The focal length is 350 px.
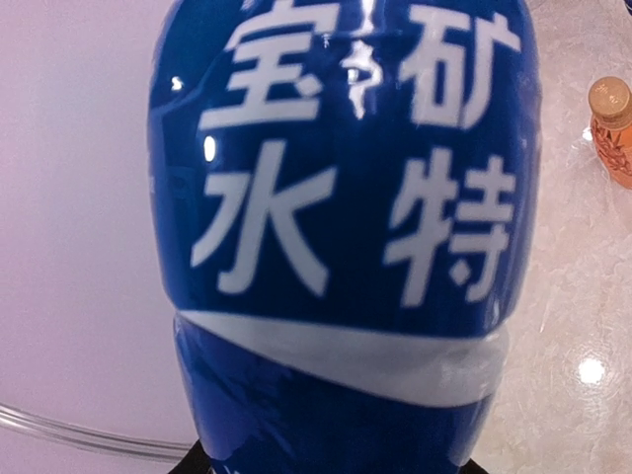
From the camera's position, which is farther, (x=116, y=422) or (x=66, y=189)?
(x=116, y=422)

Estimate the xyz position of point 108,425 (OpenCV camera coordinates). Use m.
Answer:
(-0.381, 0.342, 0.493)

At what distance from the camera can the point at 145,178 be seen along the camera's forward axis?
0.509 metres

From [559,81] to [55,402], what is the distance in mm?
920

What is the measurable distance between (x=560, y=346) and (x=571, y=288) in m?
0.058

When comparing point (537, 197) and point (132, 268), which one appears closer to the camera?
point (537, 197)

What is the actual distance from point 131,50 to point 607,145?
65.3cm

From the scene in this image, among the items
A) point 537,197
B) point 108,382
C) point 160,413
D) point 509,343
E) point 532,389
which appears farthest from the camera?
point 160,413

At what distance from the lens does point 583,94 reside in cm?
30.9

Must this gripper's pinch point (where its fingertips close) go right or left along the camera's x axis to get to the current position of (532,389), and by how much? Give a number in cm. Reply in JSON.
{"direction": "right", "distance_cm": 21.4}

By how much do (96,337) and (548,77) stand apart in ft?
2.565

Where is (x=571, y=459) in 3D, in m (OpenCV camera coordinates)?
(0.235, 0.205, 0.214)

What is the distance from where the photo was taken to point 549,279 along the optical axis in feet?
1.000

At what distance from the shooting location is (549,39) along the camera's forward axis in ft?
1.186

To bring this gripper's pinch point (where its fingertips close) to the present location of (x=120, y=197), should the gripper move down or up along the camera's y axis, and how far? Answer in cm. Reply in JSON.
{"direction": "up", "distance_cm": 11.5}

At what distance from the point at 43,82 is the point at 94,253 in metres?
0.298

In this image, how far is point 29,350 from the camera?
1.383 feet

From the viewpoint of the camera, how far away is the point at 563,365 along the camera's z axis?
262mm

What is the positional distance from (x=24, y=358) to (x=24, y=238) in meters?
0.206

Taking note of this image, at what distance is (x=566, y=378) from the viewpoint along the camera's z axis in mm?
254

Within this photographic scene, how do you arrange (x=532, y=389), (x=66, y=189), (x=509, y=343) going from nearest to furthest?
1. (x=532, y=389)
2. (x=509, y=343)
3. (x=66, y=189)

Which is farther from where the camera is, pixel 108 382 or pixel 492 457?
pixel 108 382

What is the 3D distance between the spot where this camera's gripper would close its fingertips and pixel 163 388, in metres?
0.573

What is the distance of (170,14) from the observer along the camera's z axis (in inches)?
18.50

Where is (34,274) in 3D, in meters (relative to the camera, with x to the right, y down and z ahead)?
(-0.452, 0.058, 0.426)

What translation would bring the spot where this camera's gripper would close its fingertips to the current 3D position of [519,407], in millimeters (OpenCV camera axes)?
(204, 121, 189)

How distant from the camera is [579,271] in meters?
0.278
